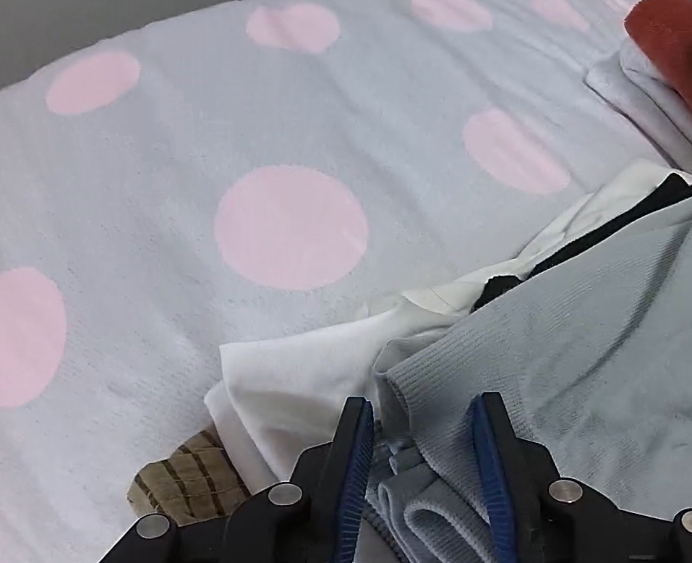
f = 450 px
Are the camera and the surface at (549, 204) more than 49 cm apart? Answer in JSON. Answer: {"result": false}
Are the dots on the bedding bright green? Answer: No, they're pale pink.
Is it the case that the spot at (303, 376) lies farther from the camera than the spotted bed at (93, 239)? Answer in JSON. Answer: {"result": false}
Say how far the spot at (657, 326) is from the surface at (488, 450). (Unit: cm) Answer in JSON. Answer: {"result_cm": 8.2}
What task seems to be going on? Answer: Handling or sorting clothes
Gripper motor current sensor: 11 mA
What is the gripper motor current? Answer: The gripper motor current is 11 mA.
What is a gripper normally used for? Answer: It is used to grasp and move objects.
